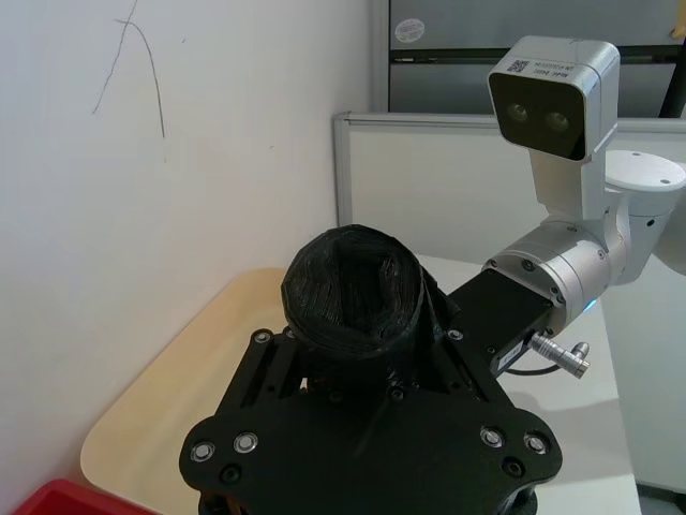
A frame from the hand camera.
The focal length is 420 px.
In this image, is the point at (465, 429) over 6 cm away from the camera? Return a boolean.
True

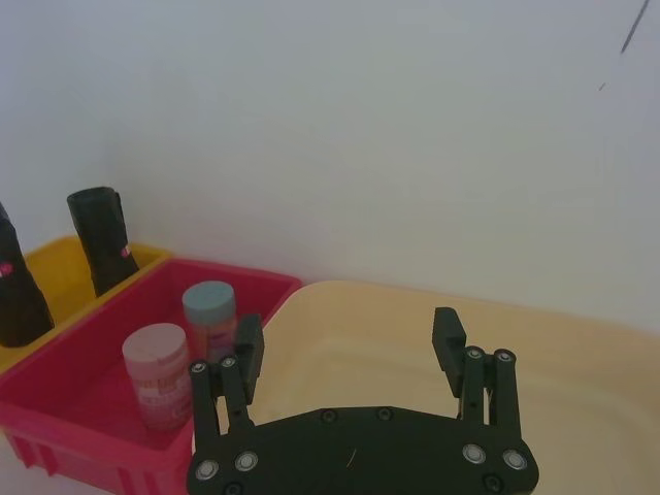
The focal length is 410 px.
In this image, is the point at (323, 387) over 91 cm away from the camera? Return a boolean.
False

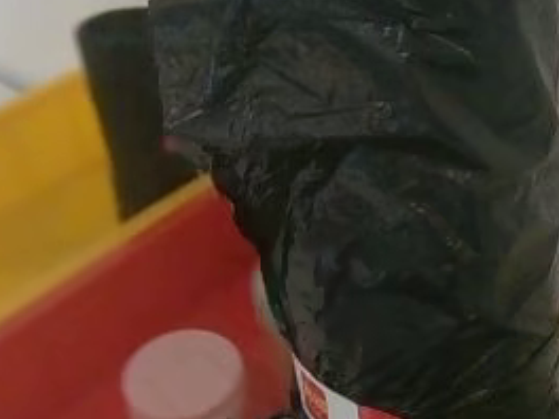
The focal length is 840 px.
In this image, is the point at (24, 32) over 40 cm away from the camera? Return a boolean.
True

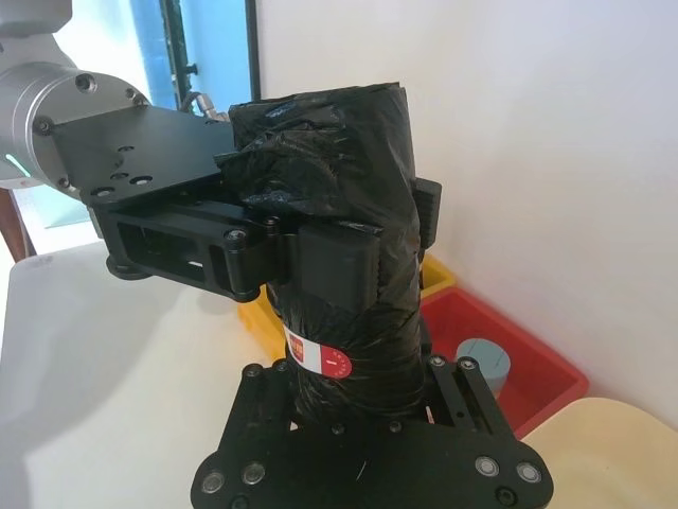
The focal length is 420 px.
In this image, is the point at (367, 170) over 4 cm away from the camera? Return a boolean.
True

